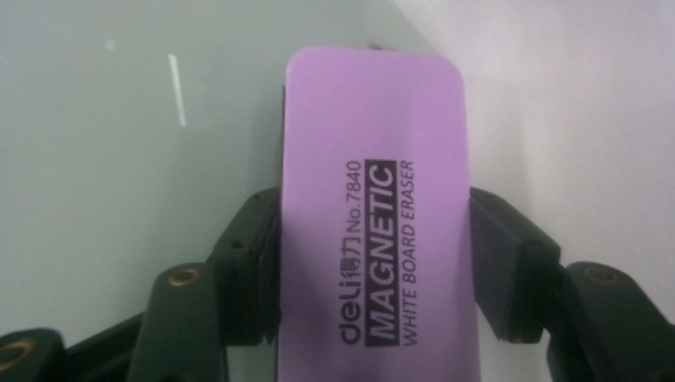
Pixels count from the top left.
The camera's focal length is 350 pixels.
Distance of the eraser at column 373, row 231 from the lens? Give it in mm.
It's about 80 millimeters away.
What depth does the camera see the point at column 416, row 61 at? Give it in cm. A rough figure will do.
It's 9 centimeters away.
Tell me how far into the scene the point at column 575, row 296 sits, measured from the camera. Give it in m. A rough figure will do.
Its depth is about 0.06 meters.
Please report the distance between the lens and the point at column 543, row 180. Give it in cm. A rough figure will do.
The camera is 17 centimeters from the point at column 543, row 180.
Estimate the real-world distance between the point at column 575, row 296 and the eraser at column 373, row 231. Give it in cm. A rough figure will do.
Close to 4 centimeters.
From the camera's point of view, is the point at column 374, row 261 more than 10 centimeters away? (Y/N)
N
